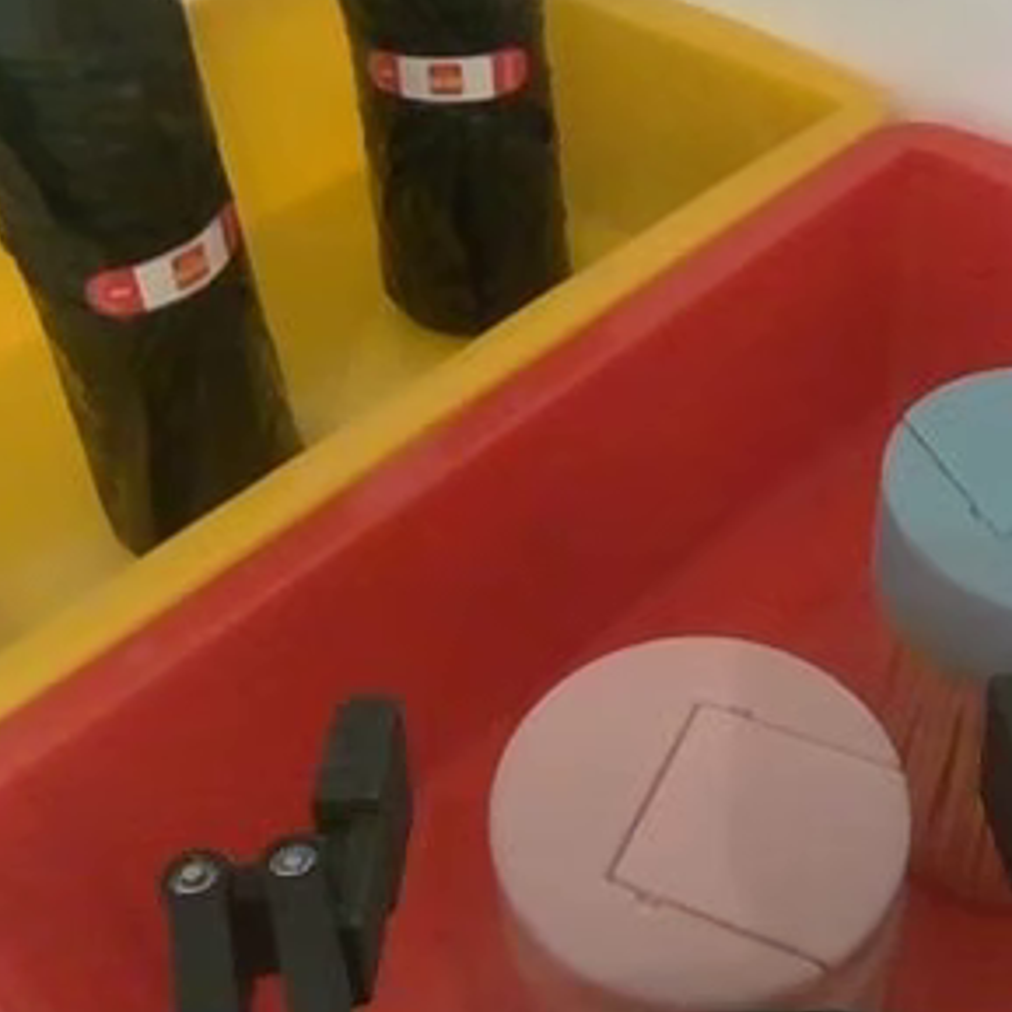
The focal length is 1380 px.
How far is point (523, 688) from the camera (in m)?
0.257
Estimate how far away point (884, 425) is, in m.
0.305
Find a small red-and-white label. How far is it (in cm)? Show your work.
Location: (127, 288)
Edge pixels: (96, 310), (236, 236)
Size in the image = √((236 − 96)² + (310 − 236)²) = 158 px
Real size ≈ 2.9 cm
Depth = focal length × real size ÷ size in the image = 1380 × 2.9 ÷ 158 = 25.3 cm
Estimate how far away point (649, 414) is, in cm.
25.0
